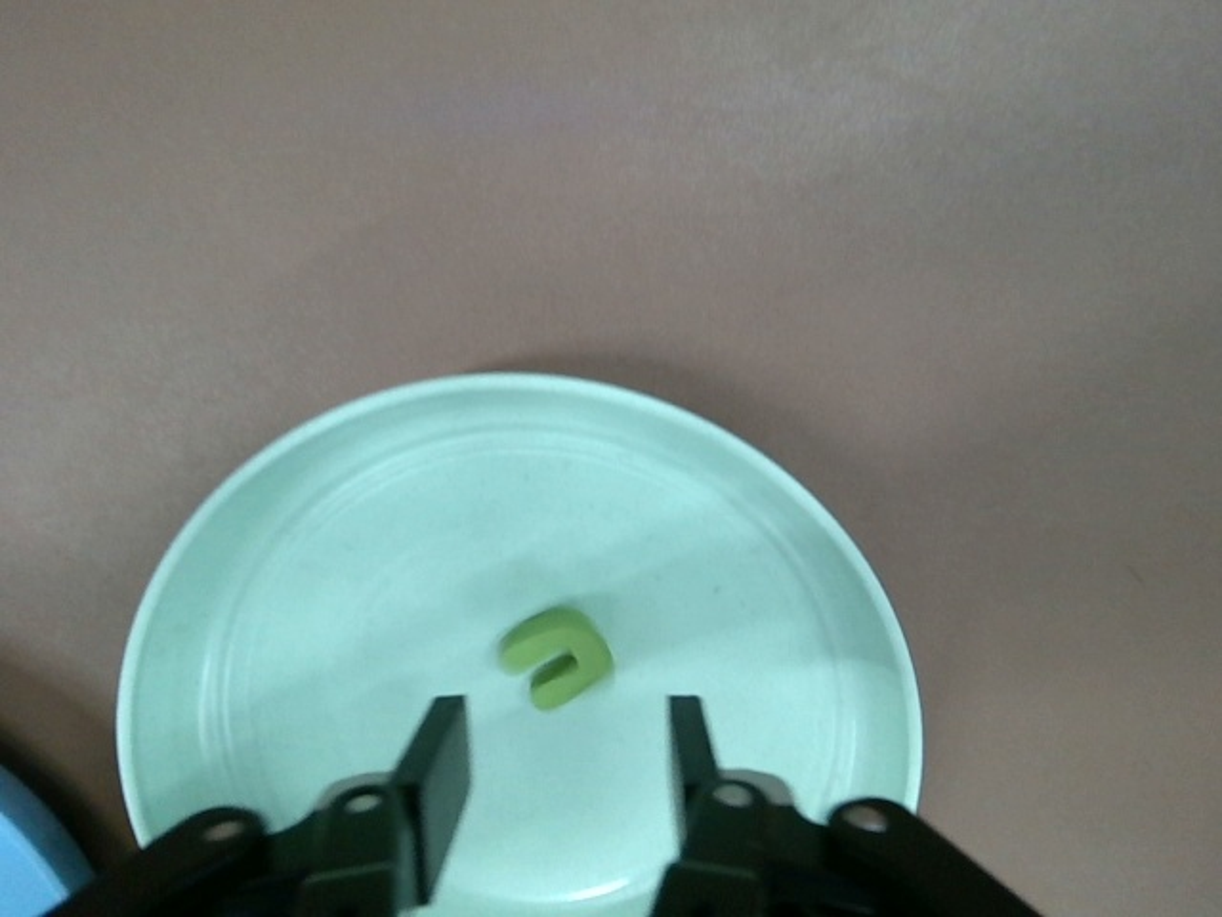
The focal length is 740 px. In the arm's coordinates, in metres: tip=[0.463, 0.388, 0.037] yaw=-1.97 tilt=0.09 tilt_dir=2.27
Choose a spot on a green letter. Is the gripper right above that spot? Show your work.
Green letter: pixel (558, 656)
Going straight down, the gripper lands at: (574, 681)
Offset right in the image ≈ -0.004 m
Offset up in the image ≈ 0.003 m
Image right, in the arm's axes = (cos(yaw), sin(yaw)) = (cos(-1.97), sin(-1.97)) = (-0.389, -0.921)
Image up, in the arm's axes = (-sin(yaw), cos(yaw)) = (0.921, -0.389)
Move = offset right × image right + offset up × image up = -0.004 × (-0.389, -0.921) + 0.003 × (0.921, -0.389) = (0.004, 0.003) m
Goal = tip + move = (0.463, 0.388) + (0.004, 0.003) = (0.467, 0.391) m
Distance to move = √(0.004² + 0.003²) = 0.005 m
Lined up (within 0.02 m)? 0.005 < 0.02, so yes
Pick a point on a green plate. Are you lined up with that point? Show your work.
Green plate: pixel (287, 612)
Going straight down, the gripper lands at: (574, 681)
Offset right in the image ≈ -0.076 m
Offset up in the image ≈ 0.015 m
Image right, in the arm's axes = (cos(yaw), sin(yaw)) = (cos(-1.97), sin(-1.97)) = (-0.389, -0.921)
Image up, in the arm's axes = (-sin(yaw), cos(yaw)) = (0.921, -0.389)
Move = offset right × image right + offset up × image up = -0.076 × (-0.389, -0.921) + 0.015 × (0.921, -0.389) = (0.043, 0.064) m
Goal = tip + move = (0.463, 0.388) + (0.043, 0.064) = (0.506, 0.452) m
Distance to move = √(0.043² + 0.064²) = 0.077 m
Lined up (within 0.02 m)? 0.077 ≥ 0.02, so no
